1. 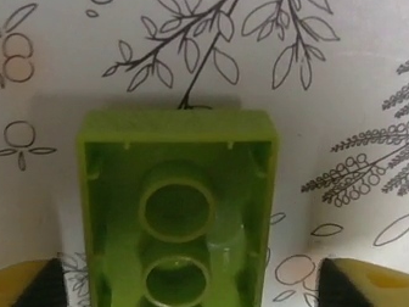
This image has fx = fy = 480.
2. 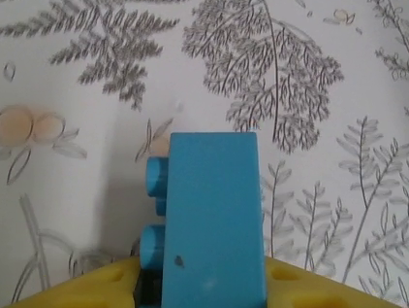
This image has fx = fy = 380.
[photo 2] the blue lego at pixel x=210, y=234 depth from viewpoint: 74 mm
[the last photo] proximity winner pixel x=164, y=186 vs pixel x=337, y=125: pixel x=164, y=186
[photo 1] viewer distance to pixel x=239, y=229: 89 mm
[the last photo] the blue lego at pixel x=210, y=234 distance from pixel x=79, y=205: 46 mm
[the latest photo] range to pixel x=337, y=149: 126 mm
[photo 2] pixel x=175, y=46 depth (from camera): 131 mm
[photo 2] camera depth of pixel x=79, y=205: 103 mm
